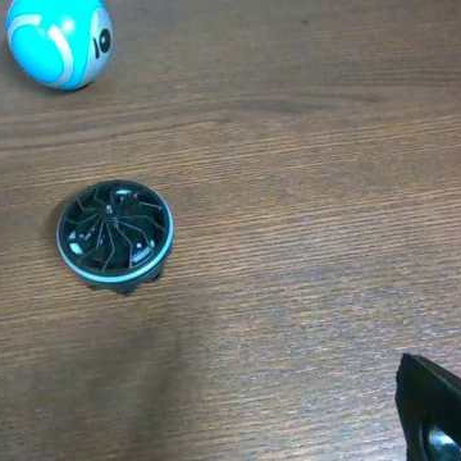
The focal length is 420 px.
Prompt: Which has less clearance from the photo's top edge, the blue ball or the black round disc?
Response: the blue ball

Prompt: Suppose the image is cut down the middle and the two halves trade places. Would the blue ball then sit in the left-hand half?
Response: no

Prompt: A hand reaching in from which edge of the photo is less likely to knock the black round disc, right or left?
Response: right

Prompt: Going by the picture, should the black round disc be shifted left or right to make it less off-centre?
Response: right

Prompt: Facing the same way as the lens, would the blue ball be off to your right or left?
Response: left

